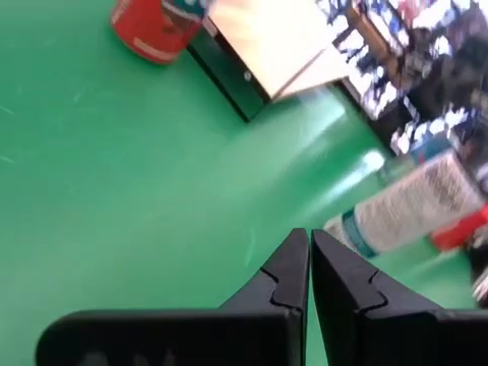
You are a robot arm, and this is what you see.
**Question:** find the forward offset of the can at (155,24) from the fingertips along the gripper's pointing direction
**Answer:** 22.2 cm

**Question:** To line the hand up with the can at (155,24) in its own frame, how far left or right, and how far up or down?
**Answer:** left by 12.0 cm, up by 9.1 cm

